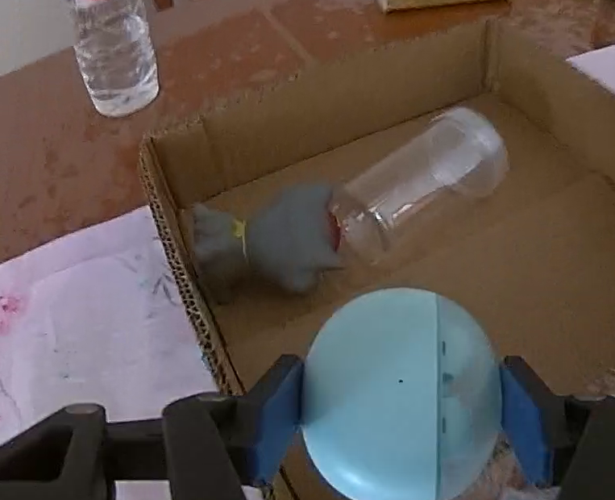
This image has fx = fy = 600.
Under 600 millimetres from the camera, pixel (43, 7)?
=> No
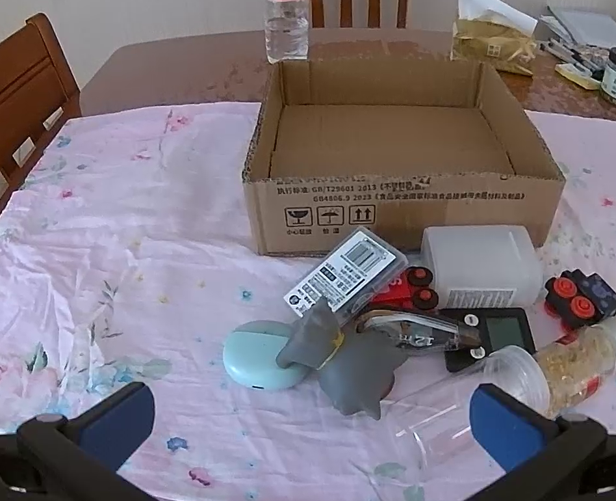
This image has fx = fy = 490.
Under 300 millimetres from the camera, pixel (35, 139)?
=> No
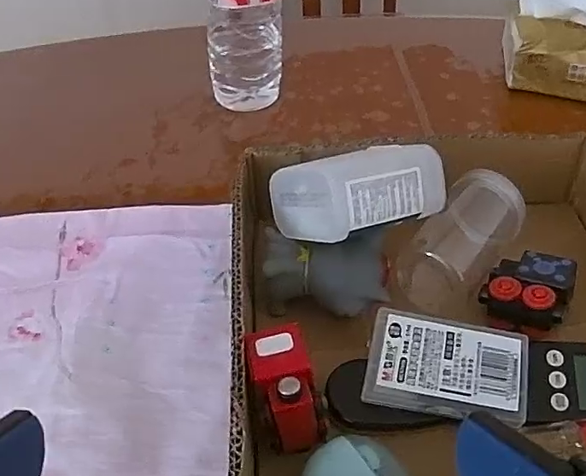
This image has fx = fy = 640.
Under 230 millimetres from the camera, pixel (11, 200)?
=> No
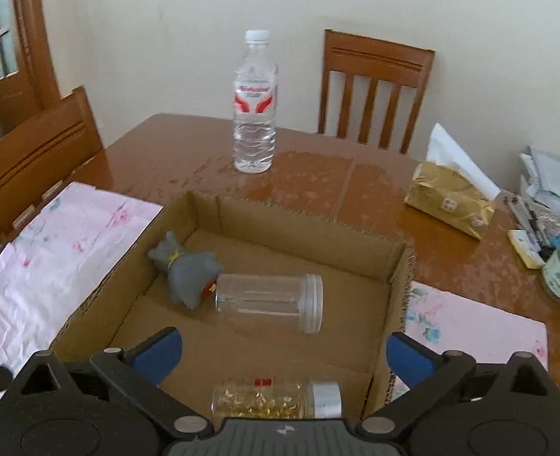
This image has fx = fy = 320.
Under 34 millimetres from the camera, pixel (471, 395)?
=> No
